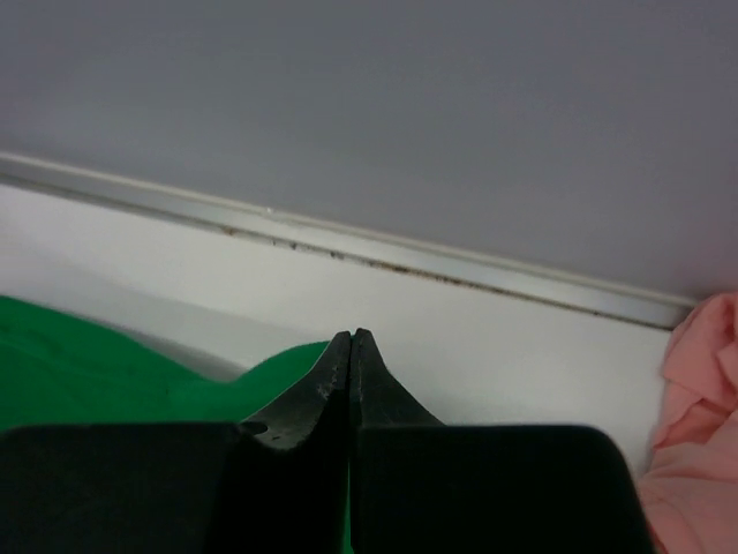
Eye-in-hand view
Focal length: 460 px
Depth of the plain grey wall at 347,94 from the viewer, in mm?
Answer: 277 millimetres
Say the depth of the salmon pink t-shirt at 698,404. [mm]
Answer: 346 millimetres
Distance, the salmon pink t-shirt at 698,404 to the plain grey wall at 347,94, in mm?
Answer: 345 millimetres
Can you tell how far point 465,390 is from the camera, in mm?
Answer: 387 millimetres
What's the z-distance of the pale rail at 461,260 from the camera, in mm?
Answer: 431 millimetres
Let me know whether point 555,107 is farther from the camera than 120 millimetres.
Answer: yes
